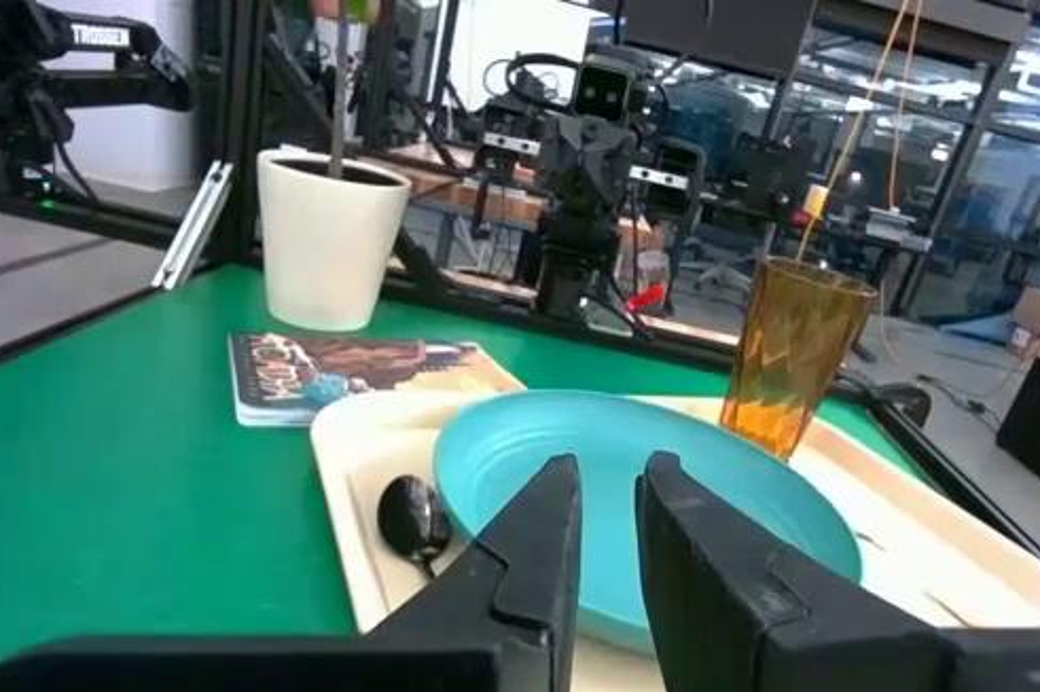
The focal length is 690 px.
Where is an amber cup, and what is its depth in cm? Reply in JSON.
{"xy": [808, 303], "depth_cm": 50.1}
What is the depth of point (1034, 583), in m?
0.46
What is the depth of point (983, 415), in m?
3.48
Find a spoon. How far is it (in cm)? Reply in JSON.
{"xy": [414, 519], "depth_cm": 35.2}
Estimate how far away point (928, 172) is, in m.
4.38
